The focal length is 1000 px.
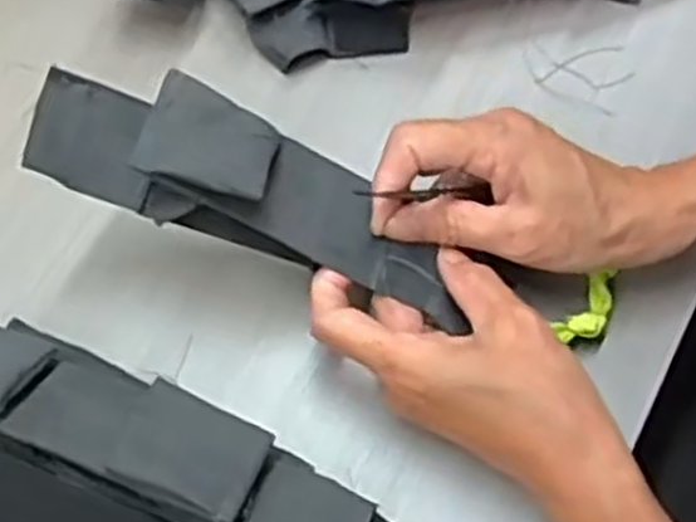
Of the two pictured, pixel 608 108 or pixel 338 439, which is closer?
pixel 338 439

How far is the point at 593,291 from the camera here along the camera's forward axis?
44.8 centimetres

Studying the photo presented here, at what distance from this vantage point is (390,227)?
427mm

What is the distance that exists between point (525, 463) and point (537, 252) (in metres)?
0.087

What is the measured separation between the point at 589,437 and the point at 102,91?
235 millimetres

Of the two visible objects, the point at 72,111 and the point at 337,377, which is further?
the point at 337,377

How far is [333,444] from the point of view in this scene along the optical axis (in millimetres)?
430

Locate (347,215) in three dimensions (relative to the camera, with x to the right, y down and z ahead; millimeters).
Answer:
(0, -19, 423)

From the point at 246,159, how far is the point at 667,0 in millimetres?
266

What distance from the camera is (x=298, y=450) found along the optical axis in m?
0.428

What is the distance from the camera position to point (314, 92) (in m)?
0.513

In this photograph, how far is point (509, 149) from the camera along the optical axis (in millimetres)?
407

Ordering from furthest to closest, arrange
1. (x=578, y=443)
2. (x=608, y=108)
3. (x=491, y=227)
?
(x=608, y=108) > (x=491, y=227) > (x=578, y=443)

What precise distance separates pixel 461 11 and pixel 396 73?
0.165 feet

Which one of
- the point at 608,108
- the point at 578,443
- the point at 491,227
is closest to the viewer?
the point at 578,443

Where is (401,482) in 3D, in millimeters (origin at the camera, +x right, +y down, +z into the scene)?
(23, 94, 424)

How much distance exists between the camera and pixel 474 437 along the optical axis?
389 mm

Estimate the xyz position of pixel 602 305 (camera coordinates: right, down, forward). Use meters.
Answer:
(0.113, 0.020, 0.444)

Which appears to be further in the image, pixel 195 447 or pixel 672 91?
pixel 672 91

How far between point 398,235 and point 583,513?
136mm

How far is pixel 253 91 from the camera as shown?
1.686ft

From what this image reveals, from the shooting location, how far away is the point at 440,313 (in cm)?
42.6
